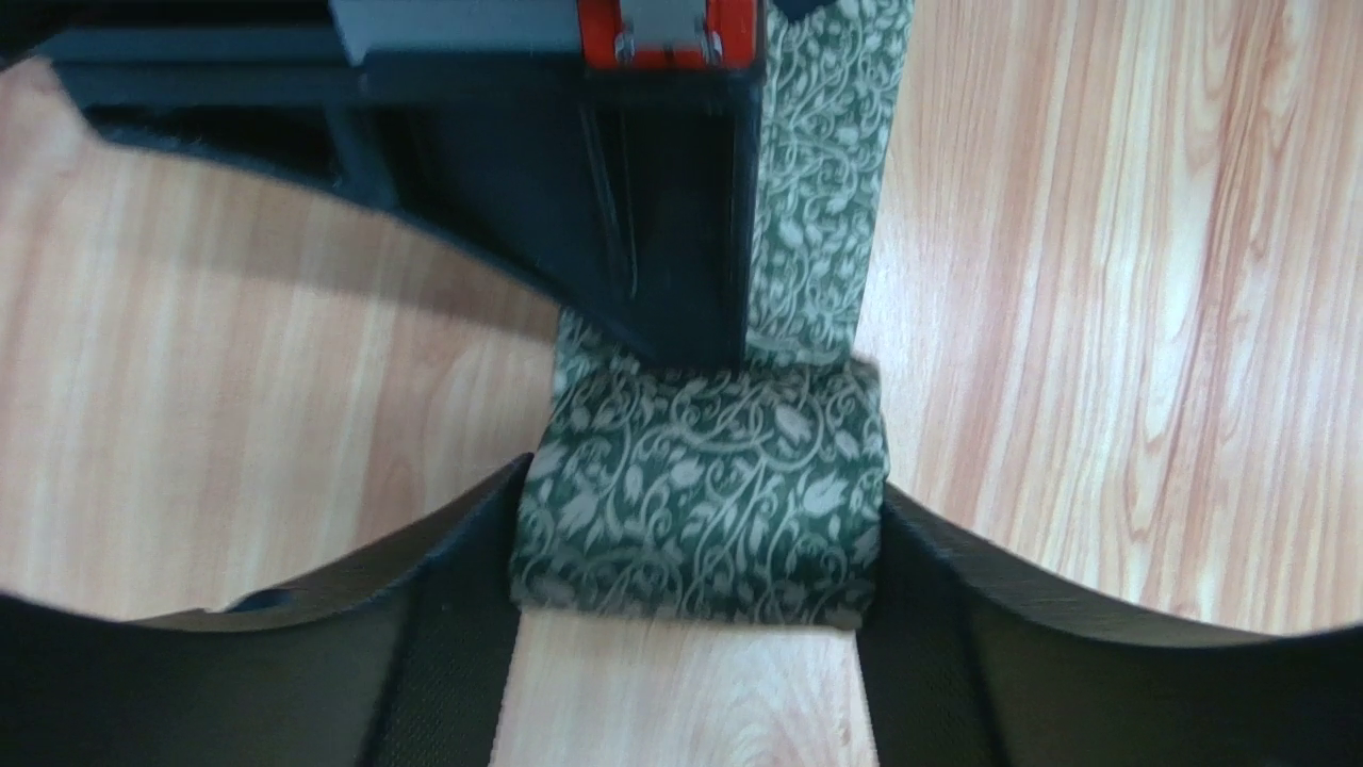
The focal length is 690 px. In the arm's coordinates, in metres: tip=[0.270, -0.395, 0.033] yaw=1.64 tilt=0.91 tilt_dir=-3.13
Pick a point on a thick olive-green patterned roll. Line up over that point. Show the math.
Thick olive-green patterned roll: at (707, 480)
Spot straight below the gripper: (687, 478)
Error right in the picture ~ 0.001 m
Error up in the picture ~ 0.002 m
Picture right, in the arm's axes = (cos(yaw), sin(yaw)) = (cos(1.64), sin(1.64)) = (-0.069, 0.998)
Picture up, in the arm's axes = (-sin(yaw), cos(yaw)) = (-0.998, -0.069)
Move = error right * picture right + error up * picture up = 0.001 * (-0.069, 0.998) + 0.002 * (-0.998, -0.069) = (-0.002, 0.001) m
Target = tip + move = (0.270, -0.395) + (-0.002, 0.001) = (0.268, -0.394) m
Length of the move = sqrt((-0.002)**2 + 0.001**2) = 0.002 m
Lined up to begin with (within 0.02 m)? 0.002 < 0.02, so yes
